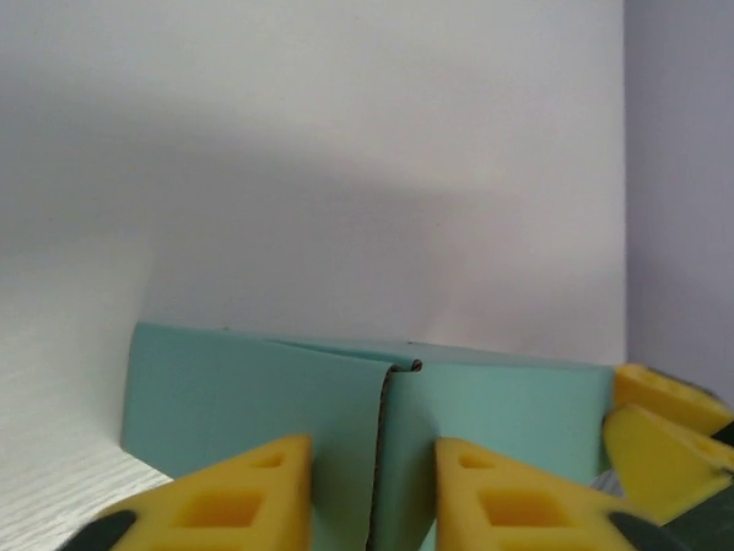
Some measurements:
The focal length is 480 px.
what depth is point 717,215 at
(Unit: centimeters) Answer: 58.6 cm
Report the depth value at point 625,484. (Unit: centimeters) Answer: 17.8 cm
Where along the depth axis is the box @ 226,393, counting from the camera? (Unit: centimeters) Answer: 11.3 cm
